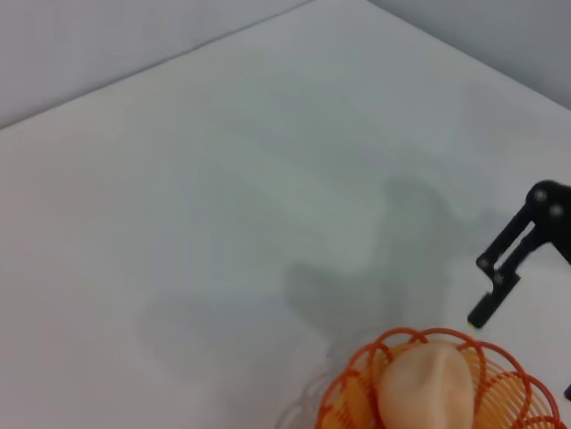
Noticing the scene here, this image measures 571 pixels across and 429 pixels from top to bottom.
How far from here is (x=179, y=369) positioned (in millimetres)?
353

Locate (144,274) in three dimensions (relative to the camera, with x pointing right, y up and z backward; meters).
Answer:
(-0.092, -0.039, -0.395)

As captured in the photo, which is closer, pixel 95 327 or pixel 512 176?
pixel 95 327

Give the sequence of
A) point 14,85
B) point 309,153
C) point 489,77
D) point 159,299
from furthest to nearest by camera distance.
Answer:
point 489,77
point 309,153
point 14,85
point 159,299

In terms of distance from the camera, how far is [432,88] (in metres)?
0.730

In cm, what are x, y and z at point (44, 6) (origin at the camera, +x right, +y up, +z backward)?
(-16.9, 14.6, -42.8)

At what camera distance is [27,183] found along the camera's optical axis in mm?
421

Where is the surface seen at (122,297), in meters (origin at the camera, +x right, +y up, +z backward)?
(-0.102, -0.052, -0.377)

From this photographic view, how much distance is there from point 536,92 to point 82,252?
0.661 metres

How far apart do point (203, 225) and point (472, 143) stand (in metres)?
0.352

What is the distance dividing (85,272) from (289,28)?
45.2 centimetres

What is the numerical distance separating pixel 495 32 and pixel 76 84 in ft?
1.871

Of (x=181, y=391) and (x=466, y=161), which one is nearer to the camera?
(x=181, y=391)

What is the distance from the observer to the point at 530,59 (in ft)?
2.673

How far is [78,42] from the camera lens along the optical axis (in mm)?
478

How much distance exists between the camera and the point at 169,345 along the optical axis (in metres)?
0.363

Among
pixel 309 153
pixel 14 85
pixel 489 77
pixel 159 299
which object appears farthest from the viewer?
pixel 489 77

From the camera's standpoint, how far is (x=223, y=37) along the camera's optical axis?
662mm

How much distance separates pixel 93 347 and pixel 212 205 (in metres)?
0.153

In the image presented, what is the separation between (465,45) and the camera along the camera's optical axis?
0.847 m

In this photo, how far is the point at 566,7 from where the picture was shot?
76.4 centimetres

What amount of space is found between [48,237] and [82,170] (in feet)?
0.234

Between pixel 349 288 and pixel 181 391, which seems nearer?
pixel 181 391
